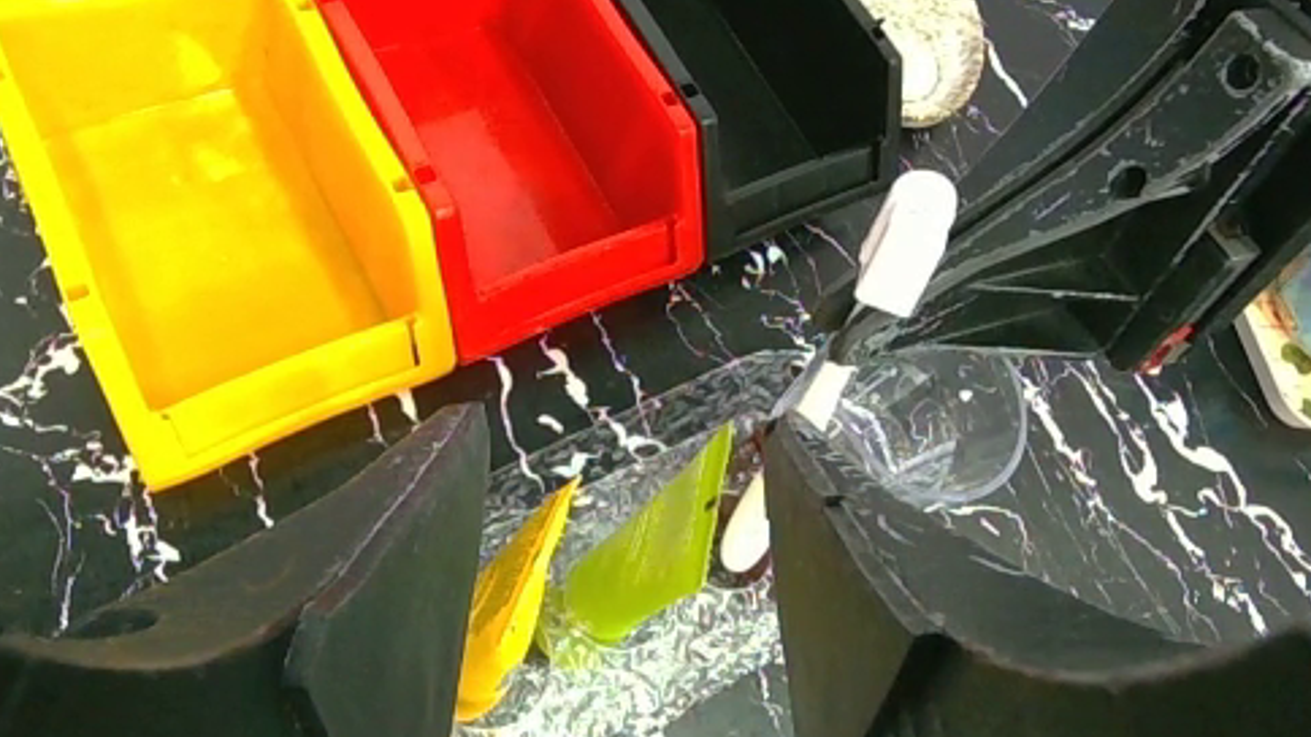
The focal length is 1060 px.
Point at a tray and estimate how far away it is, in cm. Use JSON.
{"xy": [237, 228], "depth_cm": 44.3}
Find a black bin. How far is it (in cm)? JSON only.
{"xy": [784, 71], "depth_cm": 55.1}
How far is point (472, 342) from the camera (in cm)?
41.6
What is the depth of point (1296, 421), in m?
0.56
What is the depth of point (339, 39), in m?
0.41
